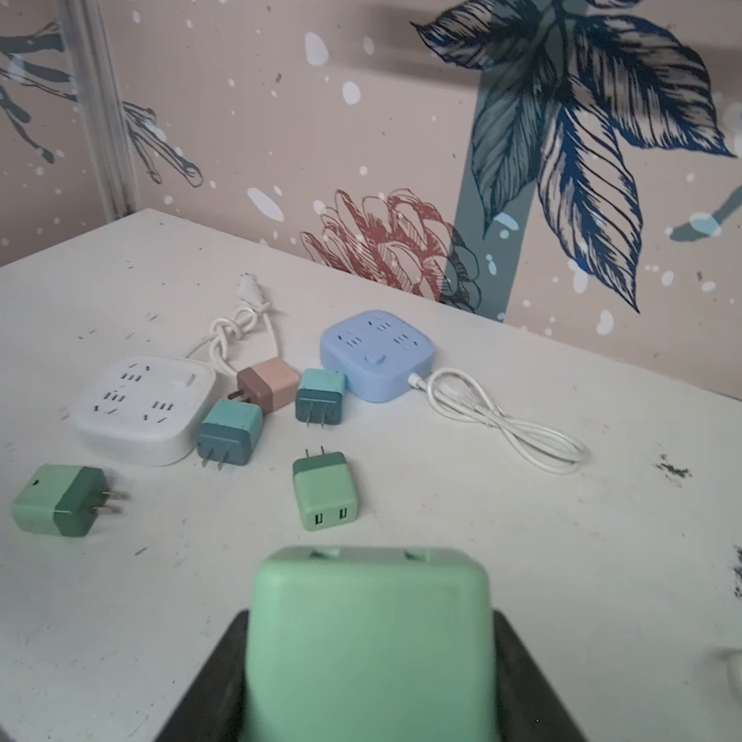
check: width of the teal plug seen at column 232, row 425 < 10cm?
yes
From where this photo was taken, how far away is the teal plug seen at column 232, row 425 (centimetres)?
38.4cm
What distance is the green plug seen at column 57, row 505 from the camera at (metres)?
0.318m
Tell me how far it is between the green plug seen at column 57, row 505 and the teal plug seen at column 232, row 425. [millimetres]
125mm
